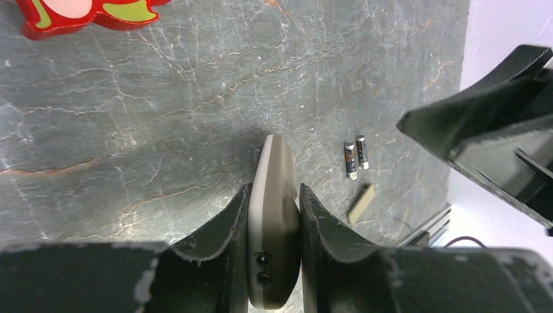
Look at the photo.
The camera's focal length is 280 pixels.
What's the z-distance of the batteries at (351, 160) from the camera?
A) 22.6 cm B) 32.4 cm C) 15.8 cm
B) 32.4 cm
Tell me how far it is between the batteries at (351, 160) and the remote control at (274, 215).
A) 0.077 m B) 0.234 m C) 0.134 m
B) 0.234 m
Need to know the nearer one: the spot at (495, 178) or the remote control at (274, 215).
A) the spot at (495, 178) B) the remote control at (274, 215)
B) the remote control at (274, 215)
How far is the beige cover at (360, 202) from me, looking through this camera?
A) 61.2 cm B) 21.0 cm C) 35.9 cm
C) 35.9 cm
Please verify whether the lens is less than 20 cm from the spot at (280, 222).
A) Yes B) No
A) Yes
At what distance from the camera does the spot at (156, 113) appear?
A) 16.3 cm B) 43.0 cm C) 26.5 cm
A) 16.3 cm
